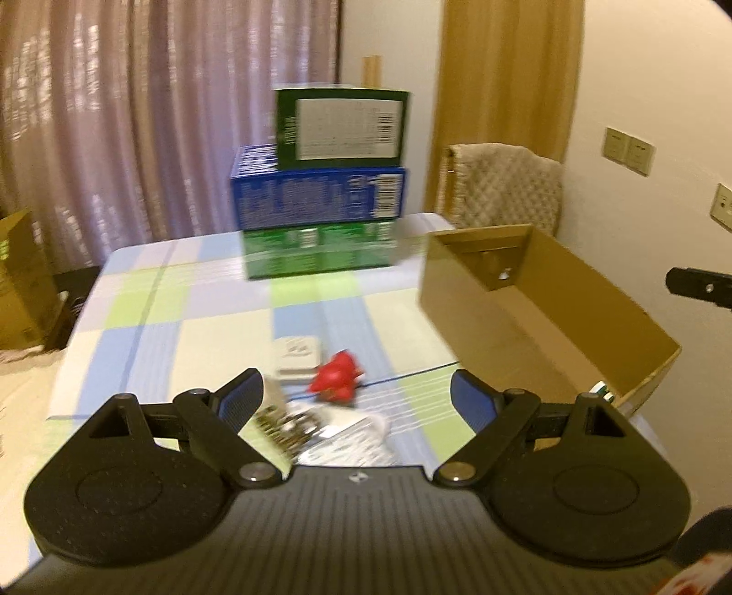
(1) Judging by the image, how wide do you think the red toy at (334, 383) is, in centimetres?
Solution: 4.6 centimetres.
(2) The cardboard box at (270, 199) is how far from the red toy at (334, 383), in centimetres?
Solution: 29.2 centimetres.
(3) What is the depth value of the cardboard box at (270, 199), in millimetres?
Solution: 496 millimetres.
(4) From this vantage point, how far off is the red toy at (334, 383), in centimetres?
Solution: 37.0 centimetres.
